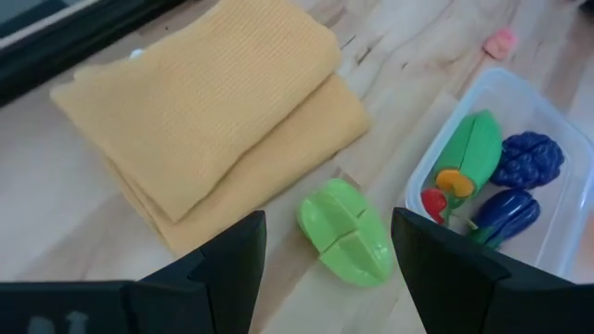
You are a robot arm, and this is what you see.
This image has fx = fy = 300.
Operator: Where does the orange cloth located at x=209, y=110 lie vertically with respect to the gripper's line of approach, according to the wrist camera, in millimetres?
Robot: Up 24 mm.
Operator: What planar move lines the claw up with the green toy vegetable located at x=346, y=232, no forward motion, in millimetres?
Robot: Right 19 mm, down 47 mm.
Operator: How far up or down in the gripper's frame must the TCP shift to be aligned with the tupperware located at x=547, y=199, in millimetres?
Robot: Down 55 mm.
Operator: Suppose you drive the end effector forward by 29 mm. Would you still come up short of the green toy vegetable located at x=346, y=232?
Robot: Yes.
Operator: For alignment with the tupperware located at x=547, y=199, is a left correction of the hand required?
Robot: No.
